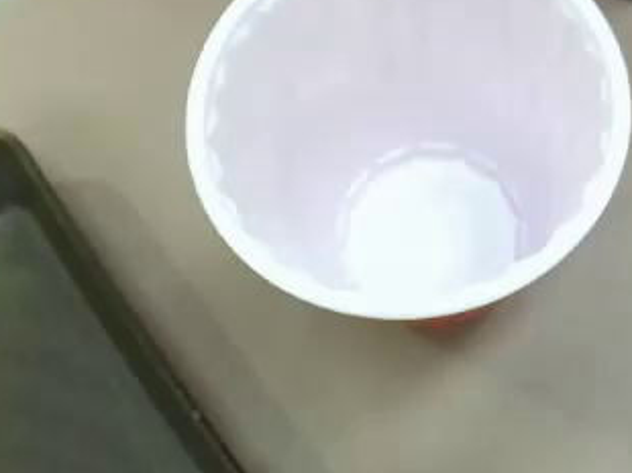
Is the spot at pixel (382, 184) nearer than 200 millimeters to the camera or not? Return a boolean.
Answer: false
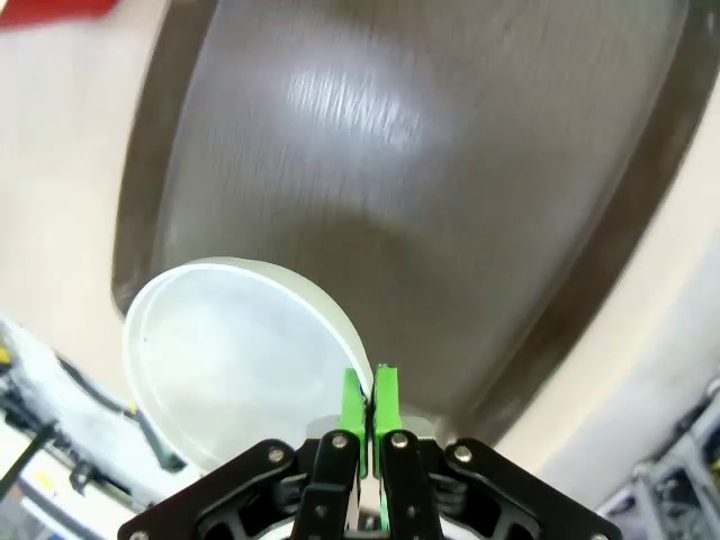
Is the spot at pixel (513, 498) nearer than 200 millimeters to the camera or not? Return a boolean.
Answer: true
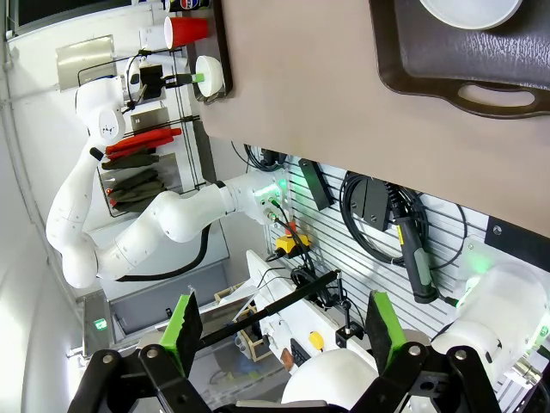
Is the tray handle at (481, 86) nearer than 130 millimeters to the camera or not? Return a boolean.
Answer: false
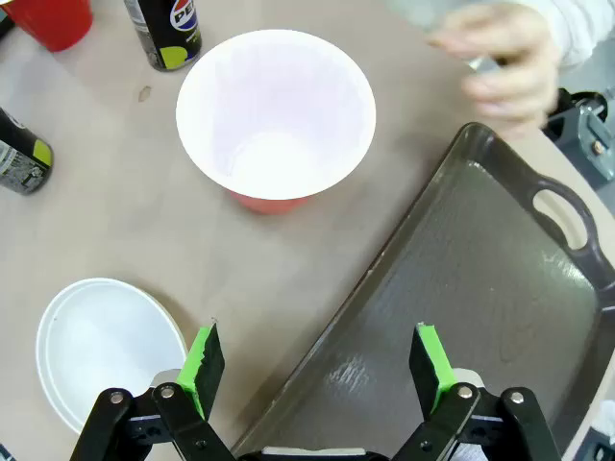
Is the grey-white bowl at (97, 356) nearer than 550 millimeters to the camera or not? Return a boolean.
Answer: true
